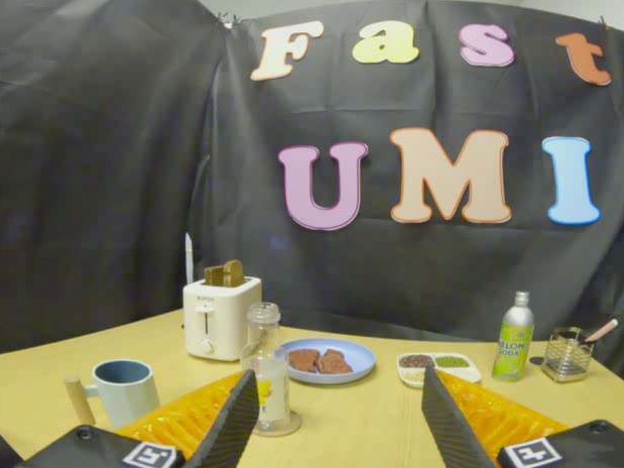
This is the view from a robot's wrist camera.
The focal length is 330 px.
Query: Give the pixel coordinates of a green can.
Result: <514, 337>
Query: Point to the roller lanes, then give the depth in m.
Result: Can't see any roller lanes
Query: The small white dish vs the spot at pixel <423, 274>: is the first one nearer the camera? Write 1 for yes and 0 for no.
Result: 1
